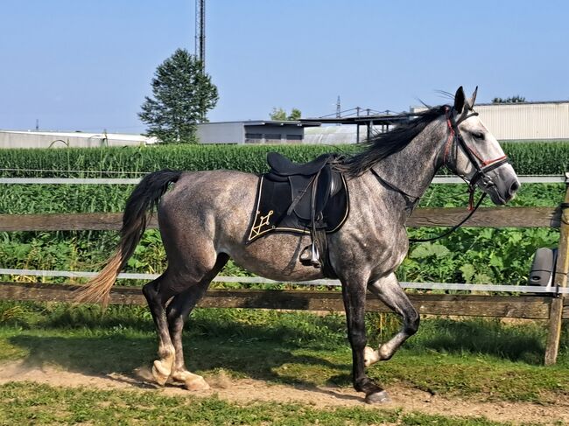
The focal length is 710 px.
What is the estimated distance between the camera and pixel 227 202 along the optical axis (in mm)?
5961

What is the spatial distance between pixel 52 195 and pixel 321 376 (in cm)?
547

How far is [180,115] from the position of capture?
58000mm

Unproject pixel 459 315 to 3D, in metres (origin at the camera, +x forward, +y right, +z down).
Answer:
(6.63, 1.64, 0.96)

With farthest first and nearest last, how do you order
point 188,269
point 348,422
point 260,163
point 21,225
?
point 260,163 → point 21,225 → point 188,269 → point 348,422

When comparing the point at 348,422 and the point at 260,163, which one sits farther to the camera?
the point at 260,163

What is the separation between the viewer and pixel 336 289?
845 centimetres

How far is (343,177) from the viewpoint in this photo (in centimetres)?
580

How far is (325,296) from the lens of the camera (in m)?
7.01

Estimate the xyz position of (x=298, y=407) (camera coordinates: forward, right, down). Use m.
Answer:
(5.43, 0.11, 1.49)

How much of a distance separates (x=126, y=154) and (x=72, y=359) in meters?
14.9

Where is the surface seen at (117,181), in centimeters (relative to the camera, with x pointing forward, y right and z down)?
(776, -183, -35)

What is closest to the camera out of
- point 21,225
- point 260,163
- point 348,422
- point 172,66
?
point 348,422

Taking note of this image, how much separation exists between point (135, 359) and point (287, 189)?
240cm

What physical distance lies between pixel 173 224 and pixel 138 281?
115 inches

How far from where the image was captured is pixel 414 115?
598 cm

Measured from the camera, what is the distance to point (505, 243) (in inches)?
332

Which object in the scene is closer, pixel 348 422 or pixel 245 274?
pixel 348 422

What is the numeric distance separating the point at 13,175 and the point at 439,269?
2251 cm

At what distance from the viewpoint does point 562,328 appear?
693 centimetres

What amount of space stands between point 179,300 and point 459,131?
9.33ft

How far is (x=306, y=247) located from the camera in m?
5.76

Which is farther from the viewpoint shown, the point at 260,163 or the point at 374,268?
the point at 260,163
